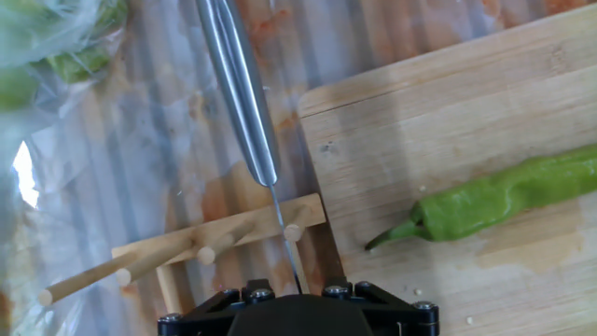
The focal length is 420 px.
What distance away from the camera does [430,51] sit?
30.1cm

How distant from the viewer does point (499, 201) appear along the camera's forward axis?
9.94 inches

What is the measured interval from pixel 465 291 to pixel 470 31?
0.180 meters

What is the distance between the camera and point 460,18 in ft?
0.981

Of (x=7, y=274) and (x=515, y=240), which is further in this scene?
(x=7, y=274)

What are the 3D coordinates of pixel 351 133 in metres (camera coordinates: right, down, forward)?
(0.034, -0.028, 0.290)

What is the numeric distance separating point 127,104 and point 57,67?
2.02 inches

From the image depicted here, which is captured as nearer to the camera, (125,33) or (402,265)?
(402,265)

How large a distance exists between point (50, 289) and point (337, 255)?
0.178 m

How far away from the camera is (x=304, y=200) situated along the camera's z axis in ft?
0.977

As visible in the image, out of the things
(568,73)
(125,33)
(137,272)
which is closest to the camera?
(137,272)

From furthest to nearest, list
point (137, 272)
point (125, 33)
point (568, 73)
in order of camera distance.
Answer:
point (125, 33)
point (568, 73)
point (137, 272)

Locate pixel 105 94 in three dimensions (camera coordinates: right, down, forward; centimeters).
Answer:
(-15.1, -6.1, 32.5)

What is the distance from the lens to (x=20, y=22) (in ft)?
0.849

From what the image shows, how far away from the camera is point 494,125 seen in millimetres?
281

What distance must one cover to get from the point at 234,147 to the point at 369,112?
0.338 feet

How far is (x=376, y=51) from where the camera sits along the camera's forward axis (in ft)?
1.000

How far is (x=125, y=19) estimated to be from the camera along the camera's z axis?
0.318m

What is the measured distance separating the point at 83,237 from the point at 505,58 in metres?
0.333

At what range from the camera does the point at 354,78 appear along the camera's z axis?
0.952 feet

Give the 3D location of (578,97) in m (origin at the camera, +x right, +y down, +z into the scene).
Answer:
(0.181, -0.050, 0.276)

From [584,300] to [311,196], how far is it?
193 millimetres

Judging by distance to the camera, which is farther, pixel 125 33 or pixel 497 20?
pixel 125 33
